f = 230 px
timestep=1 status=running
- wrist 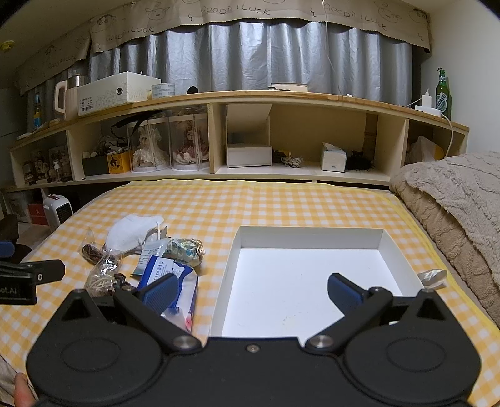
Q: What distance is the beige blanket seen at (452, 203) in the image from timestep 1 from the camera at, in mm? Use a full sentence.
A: From the lens, the beige blanket seen at (452, 203) in the image from timestep 1 is about 418mm away.
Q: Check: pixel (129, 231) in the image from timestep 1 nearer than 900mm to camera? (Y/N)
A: Y.
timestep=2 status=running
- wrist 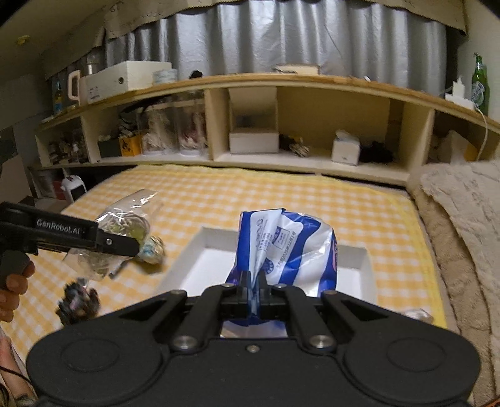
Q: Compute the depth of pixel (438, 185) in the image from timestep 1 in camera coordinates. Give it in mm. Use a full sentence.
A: Pixel (438, 185) in the image from timestep 1 appears at a camera distance of 479mm.
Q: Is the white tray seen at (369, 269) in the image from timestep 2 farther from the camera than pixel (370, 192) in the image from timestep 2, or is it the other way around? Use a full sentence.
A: Seen from the camera, of the white tray seen at (369, 269) in the image from timestep 2 and pixel (370, 192) in the image from timestep 2 the further one is pixel (370, 192) in the image from timestep 2.
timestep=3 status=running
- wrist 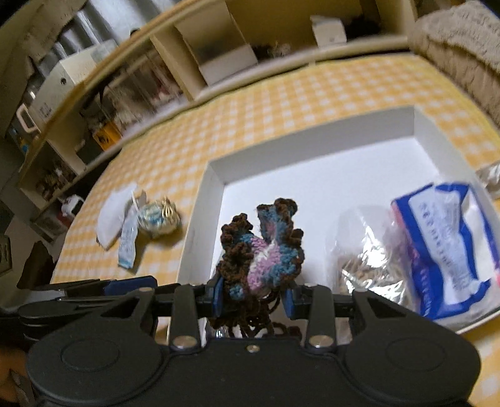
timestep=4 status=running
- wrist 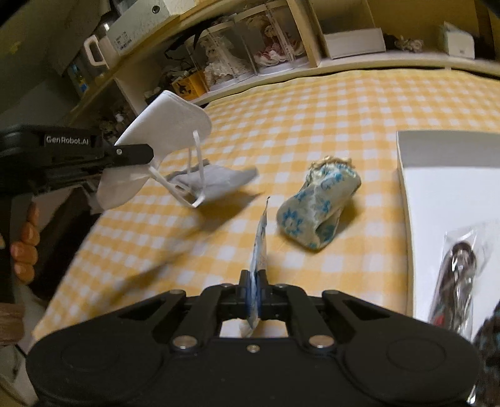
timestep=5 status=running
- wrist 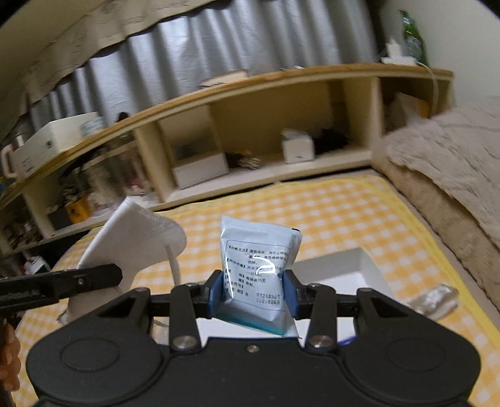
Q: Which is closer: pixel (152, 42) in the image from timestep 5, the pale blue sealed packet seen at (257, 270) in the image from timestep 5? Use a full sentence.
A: In the comparison between pixel (152, 42) in the image from timestep 5 and the pale blue sealed packet seen at (257, 270) in the image from timestep 5, the closer to the camera is the pale blue sealed packet seen at (257, 270) in the image from timestep 5.
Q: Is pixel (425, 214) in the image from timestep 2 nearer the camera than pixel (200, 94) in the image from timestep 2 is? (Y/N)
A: Y.
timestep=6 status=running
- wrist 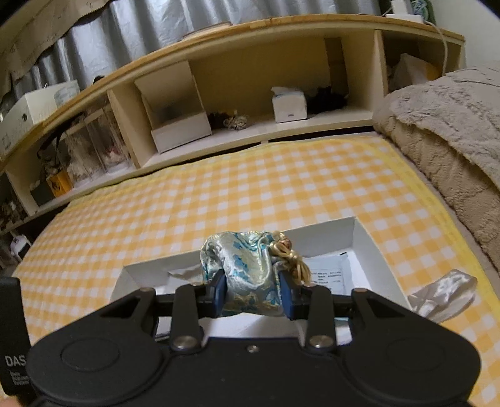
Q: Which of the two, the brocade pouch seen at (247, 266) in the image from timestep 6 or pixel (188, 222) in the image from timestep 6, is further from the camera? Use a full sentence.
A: Comparing the brocade pouch seen at (247, 266) in the image from timestep 6 with pixel (188, 222) in the image from timestep 6, the object at greater depth is pixel (188, 222) in the image from timestep 6.
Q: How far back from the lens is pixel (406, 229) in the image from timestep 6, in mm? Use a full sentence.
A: From where the picture was taken, pixel (406, 229) in the image from timestep 6 is about 283mm away.
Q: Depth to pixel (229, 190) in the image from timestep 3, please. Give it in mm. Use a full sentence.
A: The estimated depth of pixel (229, 190) in the image from timestep 3 from the camera is 357mm.
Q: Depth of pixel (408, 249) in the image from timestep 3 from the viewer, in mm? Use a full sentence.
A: Seen from the camera, pixel (408, 249) in the image from timestep 3 lies at a depth of 159mm.
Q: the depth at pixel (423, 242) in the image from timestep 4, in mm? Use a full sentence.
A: Looking through the camera, pixel (423, 242) in the image from timestep 4 is about 174mm away.
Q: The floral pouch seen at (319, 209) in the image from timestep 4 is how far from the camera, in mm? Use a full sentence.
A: The depth of the floral pouch seen at (319, 209) in the image from timestep 4 is 205mm.
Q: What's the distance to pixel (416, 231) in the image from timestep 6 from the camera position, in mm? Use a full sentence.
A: Relative to the camera, pixel (416, 231) in the image from timestep 6 sits at a depth of 275mm.
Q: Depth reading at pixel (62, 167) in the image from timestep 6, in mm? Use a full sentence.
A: The camera sees pixel (62, 167) in the image from timestep 6 at a depth of 664mm.
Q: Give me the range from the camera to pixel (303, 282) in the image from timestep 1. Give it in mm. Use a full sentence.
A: Seen from the camera, pixel (303, 282) in the image from timestep 1 lies at a depth of 393mm.
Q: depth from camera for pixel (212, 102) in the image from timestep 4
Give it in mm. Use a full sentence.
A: The distance from the camera to pixel (212, 102) in the image from timestep 4 is 647mm.
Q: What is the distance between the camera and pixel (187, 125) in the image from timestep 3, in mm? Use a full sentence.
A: The z-distance from the camera to pixel (187, 125) in the image from timestep 3 is 568mm.
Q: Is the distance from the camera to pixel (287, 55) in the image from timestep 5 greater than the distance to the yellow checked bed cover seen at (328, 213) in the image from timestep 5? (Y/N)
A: Y.
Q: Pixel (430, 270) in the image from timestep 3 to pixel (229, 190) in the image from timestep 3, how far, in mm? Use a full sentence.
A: Going straight from pixel (430, 270) in the image from timestep 3 to pixel (229, 190) in the image from timestep 3 covers 292mm.
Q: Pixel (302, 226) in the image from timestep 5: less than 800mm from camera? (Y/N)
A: Y.
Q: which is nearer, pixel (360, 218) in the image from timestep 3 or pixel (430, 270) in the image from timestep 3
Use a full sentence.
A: The nearer to the camera, of pixel (360, 218) in the image from timestep 3 and pixel (430, 270) in the image from timestep 3, is pixel (430, 270) in the image from timestep 3.
